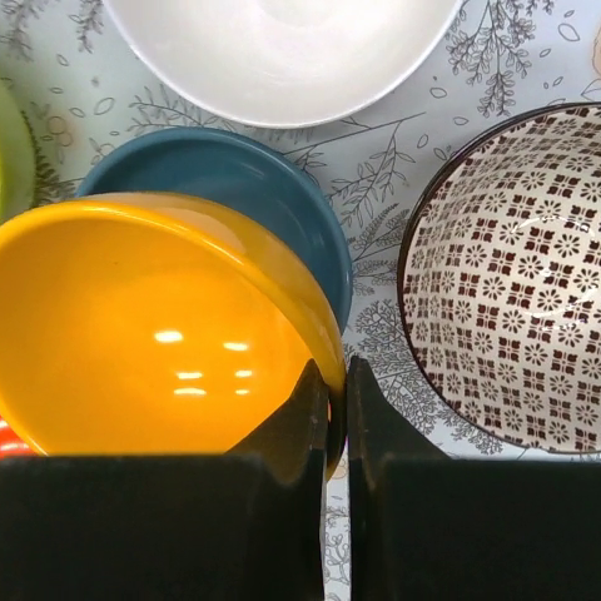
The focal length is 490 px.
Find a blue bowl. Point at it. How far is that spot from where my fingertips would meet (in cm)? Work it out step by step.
Where the fingertips would meet: pixel (340, 369), depth: about 14.9 cm
Blue bowl: pixel (246, 188), depth: about 19.8 cm
Forward = object depth - fingertip depth = 19.8 - 14.9 = 4.9 cm
Right of the fingertips: about -3.8 cm
Down from the fingertips: about -6.7 cm
Total distance = sqrt(forward^2 + right^2 + down^2) = sqrt(4.9^2 + (-3.8)^2 + (-6.7)^2) = 9.1 cm
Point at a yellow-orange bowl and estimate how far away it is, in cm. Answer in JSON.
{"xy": [133, 326], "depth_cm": 16.6}
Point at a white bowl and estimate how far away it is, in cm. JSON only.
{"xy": [283, 51], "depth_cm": 19.8}
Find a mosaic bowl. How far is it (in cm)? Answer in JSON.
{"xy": [582, 277], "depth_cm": 20.4}
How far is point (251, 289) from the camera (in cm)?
16.0
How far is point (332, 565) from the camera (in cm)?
10.0
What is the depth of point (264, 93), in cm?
16.9
